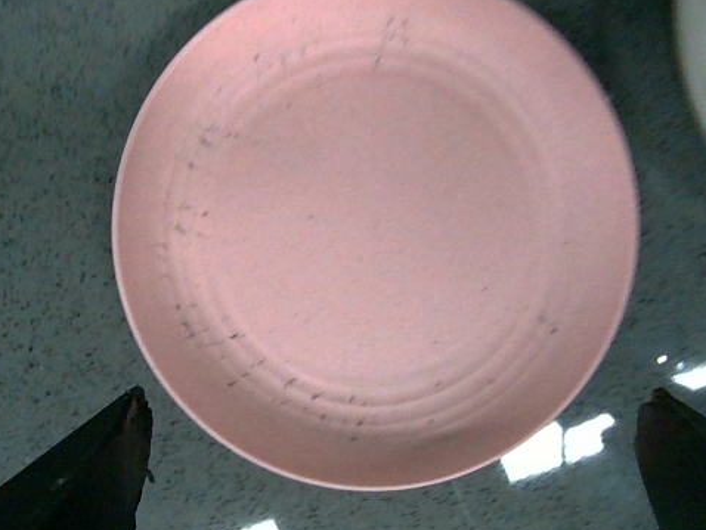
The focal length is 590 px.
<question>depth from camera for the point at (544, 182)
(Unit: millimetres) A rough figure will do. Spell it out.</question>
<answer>Two hundred seventy-five millimetres.</answer>
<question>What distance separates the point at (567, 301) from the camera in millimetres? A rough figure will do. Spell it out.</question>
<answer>Two hundred seventy-one millimetres.</answer>
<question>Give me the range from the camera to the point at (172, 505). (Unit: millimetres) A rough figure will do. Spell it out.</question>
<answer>Two hundred seventy-six millimetres.</answer>
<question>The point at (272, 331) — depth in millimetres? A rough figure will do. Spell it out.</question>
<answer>Two hundred seventy-four millimetres.</answer>
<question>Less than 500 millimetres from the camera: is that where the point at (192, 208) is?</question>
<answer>Yes.</answer>
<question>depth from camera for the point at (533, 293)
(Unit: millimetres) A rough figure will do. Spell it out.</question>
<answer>Two hundred seventy-seven millimetres.</answer>
